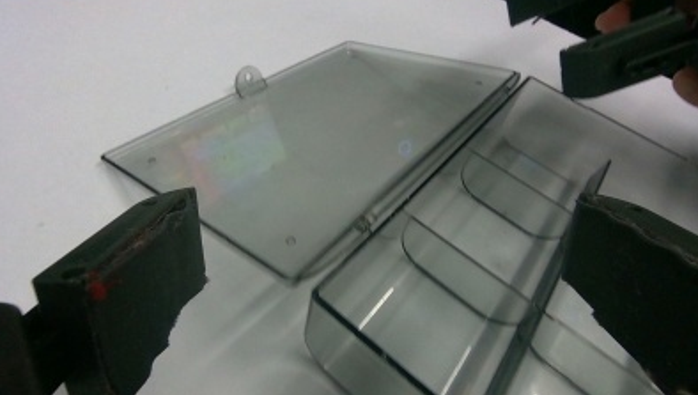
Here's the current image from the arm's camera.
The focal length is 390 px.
<question>Estimate the camera's range to pixel 201,116.
[A] 45.0 cm [B] 21.1 cm</question>
<answer>B</answer>
<question>How much distance separates the camera from pixel 342,358?
[A] 6.6 cm [B] 11.8 cm</question>
<answer>B</answer>
<question>how far behind pixel 27,114, depth-wise, is pixel 188,29?
[A] 7.4 cm [B] 2.8 cm [C] 12.1 cm [D] 4.5 cm</question>
<answer>A</answer>
<question>Can you tell me which is farther away, pixel 146,144 or pixel 348,323?
[A] pixel 348,323 [B] pixel 146,144</question>
<answer>B</answer>
<question>Can you tell how far pixel 666,298 is from the camera?
[A] 1.6 cm [B] 0.8 cm [C] 3.2 cm [D] 6.7 cm</question>
<answer>D</answer>
<question>I'm wondering how far pixel 342,358 is from pixel 666,298.
[A] 28.3 cm [B] 8.3 cm [C] 15.3 cm</question>
<answer>B</answer>
